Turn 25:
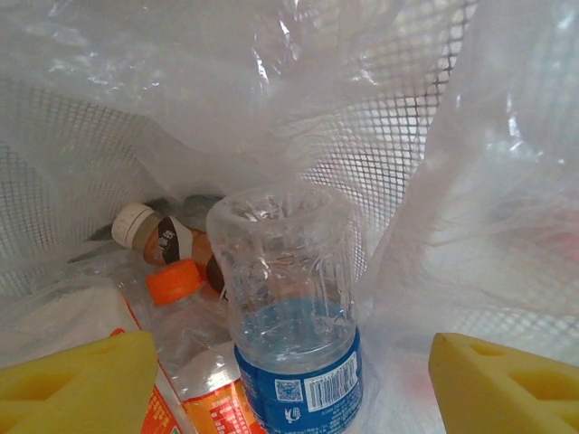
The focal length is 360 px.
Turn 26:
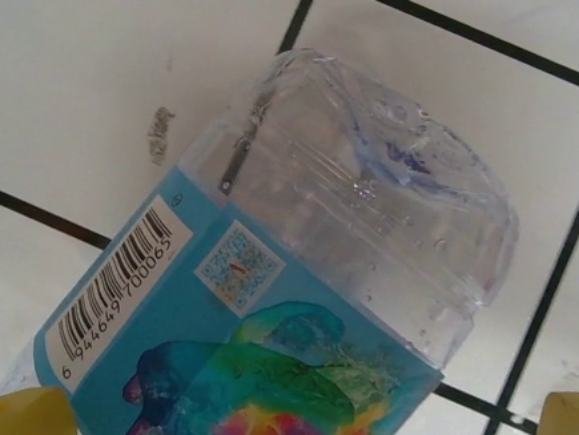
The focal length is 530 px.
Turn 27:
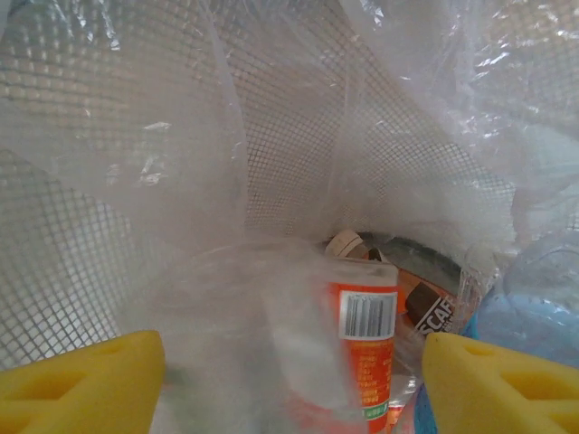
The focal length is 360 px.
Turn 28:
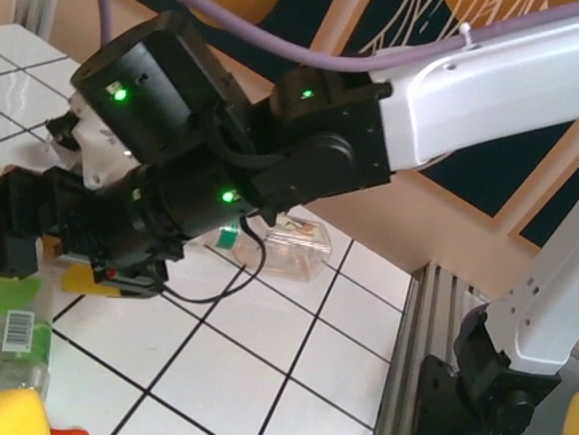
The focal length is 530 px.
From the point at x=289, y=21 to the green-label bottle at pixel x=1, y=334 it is 545 millimeters.
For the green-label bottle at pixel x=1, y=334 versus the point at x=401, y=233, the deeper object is the point at x=401, y=233.
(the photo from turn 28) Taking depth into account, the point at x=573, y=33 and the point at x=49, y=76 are 666 millimeters apart.
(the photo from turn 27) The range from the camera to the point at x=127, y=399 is 75 millimeters.
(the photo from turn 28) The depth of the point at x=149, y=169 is 326 millimeters.
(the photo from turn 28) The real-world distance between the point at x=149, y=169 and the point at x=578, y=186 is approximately 602 millimeters.
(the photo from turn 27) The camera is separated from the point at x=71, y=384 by 71 millimeters.
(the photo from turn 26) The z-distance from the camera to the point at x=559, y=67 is 154 millimeters.
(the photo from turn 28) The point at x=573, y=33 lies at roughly 271 millimeters from the camera.
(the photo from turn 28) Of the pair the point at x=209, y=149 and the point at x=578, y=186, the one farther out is the point at x=578, y=186.
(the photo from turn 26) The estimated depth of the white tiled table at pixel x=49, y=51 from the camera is 158 millimeters.
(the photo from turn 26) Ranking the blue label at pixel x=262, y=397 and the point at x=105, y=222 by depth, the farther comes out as the point at x=105, y=222.
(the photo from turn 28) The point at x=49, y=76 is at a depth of 726 millimeters.
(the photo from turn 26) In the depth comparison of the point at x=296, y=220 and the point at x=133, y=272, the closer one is the point at x=133, y=272.
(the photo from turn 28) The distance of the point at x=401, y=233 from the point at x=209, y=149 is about 551 millimeters.
